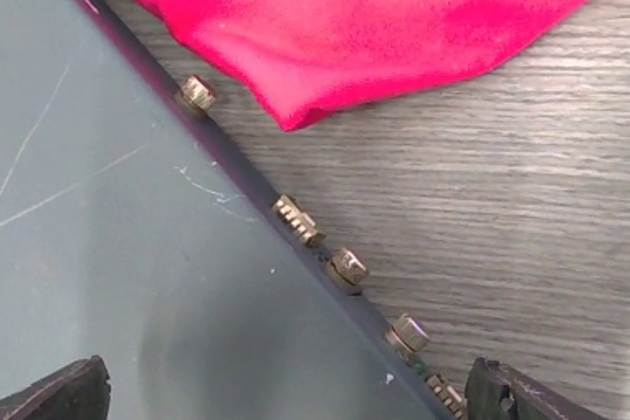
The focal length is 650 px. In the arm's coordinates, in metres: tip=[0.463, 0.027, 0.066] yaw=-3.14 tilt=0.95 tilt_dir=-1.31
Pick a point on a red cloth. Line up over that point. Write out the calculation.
Red cloth: pixel (334, 9)
Going straight down, the gripper lands at: (294, 378)
Offset right in the picture ≈ 0.003 m
Offset up in the picture ≈ 0.099 m
Picture right, in the arm's axes = (cos(yaw), sin(yaw)) = (cos(-3.14), sin(-3.14)) = (-1.000, -0.002)
Picture up, in the arm's axes = (-sin(yaw), cos(yaw)) = (0.002, -1.000)
Move = offset right × picture right + offset up × picture up = 0.003 × (-1.000, -0.002) + 0.099 × (0.002, -1.000) = (-0.003, -0.099) m
New position = tip + move = (0.463, 0.027) + (-0.003, -0.099) = (0.460, -0.072) m
Distance to move = √((-0.003)² + (-0.099)²) = 0.099 m
Lined up before moving (within 0.02 m)? 0.099 ≥ 0.02, so no
